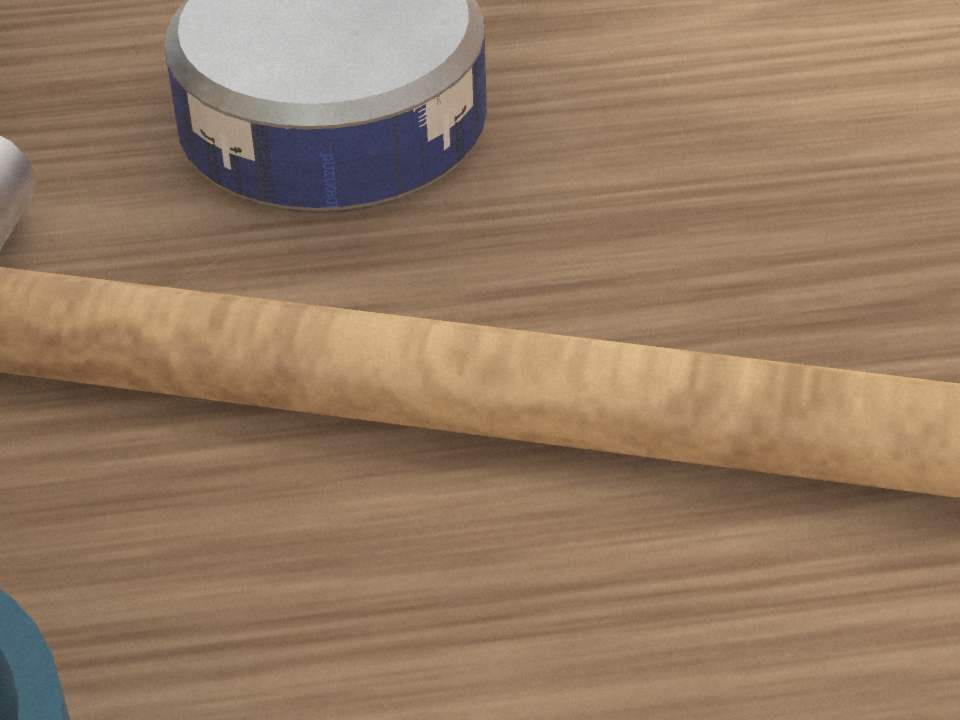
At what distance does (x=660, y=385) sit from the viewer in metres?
0.437

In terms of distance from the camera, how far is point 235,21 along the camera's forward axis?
0.528 meters

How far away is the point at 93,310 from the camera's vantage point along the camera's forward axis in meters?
0.460

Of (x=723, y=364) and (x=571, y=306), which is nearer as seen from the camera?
(x=723, y=364)

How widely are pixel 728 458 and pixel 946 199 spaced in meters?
0.124

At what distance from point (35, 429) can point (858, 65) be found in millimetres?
255

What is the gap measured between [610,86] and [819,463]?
0.548 ft

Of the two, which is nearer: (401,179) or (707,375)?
(707,375)

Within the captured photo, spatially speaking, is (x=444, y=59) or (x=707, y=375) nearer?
(x=707, y=375)

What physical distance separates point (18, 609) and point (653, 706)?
0.128 meters

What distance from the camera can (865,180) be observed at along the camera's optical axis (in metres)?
0.528

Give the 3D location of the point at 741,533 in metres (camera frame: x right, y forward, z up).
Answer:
(0.057, 0.437, -0.038)

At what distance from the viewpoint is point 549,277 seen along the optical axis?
502 mm

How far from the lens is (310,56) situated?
0.515 meters

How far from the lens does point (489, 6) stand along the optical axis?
59.4 centimetres

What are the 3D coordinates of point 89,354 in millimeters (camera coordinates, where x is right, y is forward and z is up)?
(-90, 460, 1)

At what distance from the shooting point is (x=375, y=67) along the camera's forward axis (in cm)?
51.1
